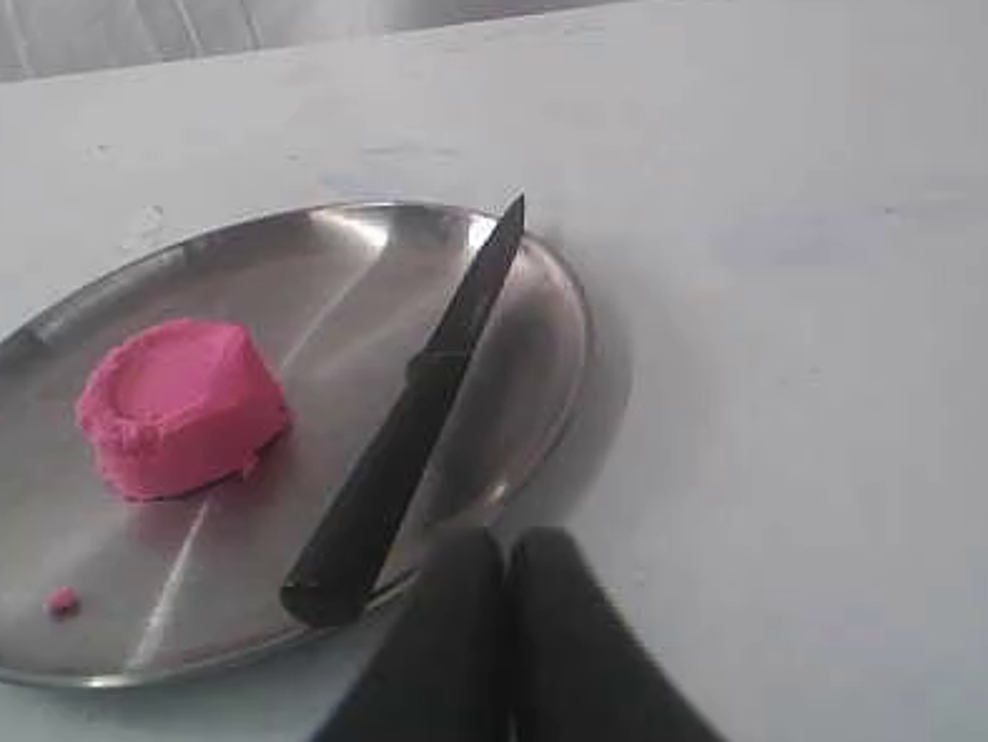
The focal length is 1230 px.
(1) To shove the pink dough toward the middle of the image, which side of it do you press on, right or left?
(A) right
(B) left
Solution: (B) left
(2) The pink dough lands on which side, right or left, if the image is flipped top-to-bottom?
(A) right
(B) left
Solution: (B) left
